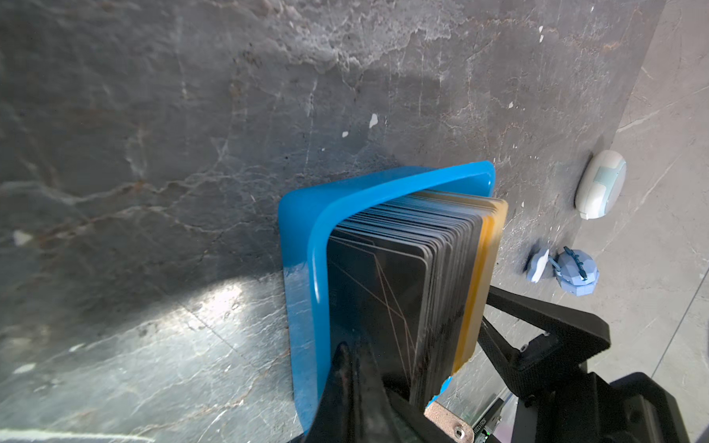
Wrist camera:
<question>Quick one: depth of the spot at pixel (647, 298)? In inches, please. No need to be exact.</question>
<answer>approximately 21 in</answer>
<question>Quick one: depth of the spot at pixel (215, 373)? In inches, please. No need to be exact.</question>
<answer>approximately 4 in</answer>
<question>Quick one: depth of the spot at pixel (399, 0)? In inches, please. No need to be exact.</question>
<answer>approximately 4 in</answer>
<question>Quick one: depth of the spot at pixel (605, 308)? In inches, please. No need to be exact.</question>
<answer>approximately 23 in</answer>
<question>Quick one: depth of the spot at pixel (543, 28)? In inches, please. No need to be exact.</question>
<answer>approximately 7 in</answer>
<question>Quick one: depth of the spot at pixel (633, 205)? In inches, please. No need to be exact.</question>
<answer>approximately 21 in</answer>
